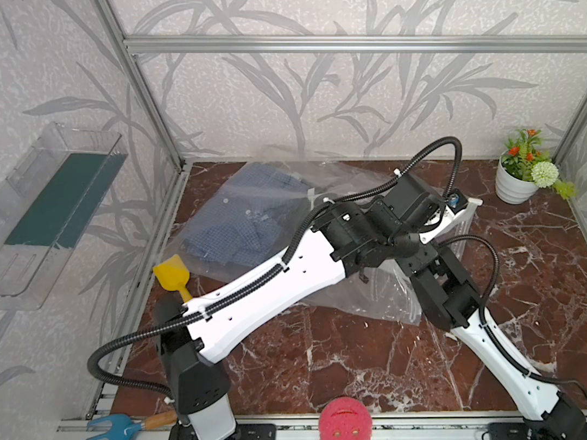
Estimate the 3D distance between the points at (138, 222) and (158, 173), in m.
0.18
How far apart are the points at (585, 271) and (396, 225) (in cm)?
72.4
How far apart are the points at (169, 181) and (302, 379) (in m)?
0.75
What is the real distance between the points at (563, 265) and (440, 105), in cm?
53.1
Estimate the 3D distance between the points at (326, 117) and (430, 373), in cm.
71.7
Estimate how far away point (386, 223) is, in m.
0.51
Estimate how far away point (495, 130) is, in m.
1.20
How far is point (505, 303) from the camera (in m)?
0.94
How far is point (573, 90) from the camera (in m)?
1.09
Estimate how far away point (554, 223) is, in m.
1.09
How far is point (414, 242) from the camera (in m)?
0.60
